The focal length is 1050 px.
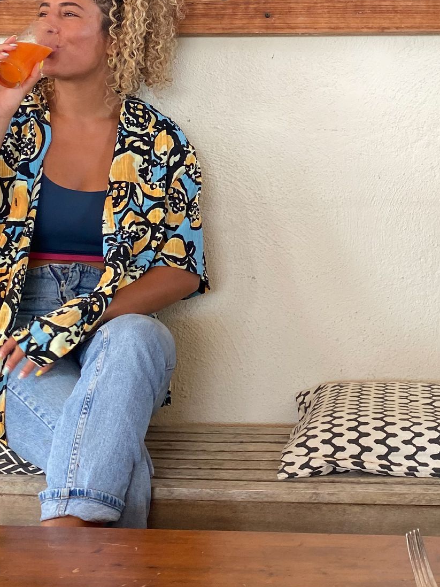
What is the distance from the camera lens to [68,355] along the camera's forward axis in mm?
2072

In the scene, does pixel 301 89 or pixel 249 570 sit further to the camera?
pixel 301 89

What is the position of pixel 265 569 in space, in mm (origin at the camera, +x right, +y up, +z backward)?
(54, -312, -1265)

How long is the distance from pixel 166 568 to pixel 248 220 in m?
1.21

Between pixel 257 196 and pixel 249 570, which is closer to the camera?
pixel 249 570

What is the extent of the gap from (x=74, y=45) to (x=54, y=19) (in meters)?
0.07

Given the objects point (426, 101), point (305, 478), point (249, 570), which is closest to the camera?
point (249, 570)

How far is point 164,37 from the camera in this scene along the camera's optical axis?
223cm

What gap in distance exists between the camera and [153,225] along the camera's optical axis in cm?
219

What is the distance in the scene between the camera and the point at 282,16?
226 centimetres

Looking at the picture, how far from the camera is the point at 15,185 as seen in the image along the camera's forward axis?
220 cm

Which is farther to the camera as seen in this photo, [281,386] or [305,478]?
[281,386]

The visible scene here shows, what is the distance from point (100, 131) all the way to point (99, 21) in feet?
0.79

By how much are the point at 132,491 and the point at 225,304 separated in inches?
25.2

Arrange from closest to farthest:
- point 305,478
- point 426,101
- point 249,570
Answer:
point 249,570
point 305,478
point 426,101

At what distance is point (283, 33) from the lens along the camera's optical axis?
227 centimetres

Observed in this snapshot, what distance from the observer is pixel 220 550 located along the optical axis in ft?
4.36

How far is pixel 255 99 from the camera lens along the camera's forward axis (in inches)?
92.0

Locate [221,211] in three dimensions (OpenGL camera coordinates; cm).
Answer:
(0, 19, -239)

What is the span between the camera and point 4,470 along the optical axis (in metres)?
1.97

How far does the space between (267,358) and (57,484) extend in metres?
0.72

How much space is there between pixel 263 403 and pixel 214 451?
30cm

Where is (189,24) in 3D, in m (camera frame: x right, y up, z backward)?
(-0.07, 0.60, -2.29)
